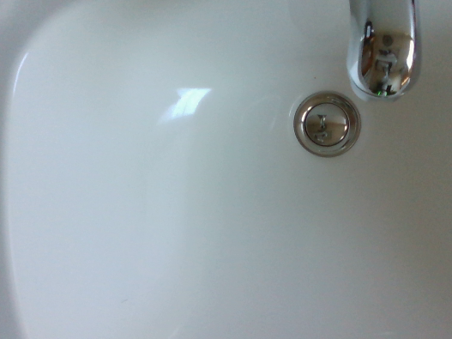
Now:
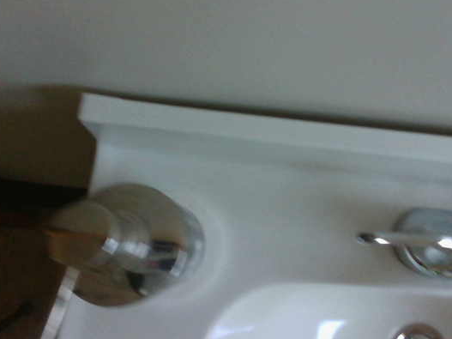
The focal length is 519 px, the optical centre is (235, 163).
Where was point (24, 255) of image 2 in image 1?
out of view
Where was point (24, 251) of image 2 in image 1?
out of view
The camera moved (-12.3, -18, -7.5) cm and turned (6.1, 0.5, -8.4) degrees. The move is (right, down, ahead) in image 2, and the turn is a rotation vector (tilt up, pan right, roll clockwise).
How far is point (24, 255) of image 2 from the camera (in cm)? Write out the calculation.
Same point in image 1: out of view, so can't triangulate
Depth ≈ 113.0 cm
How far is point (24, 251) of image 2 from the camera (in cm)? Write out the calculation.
Same point in image 1: out of view, so can't triangulate
Depth ≈ 113.1 cm
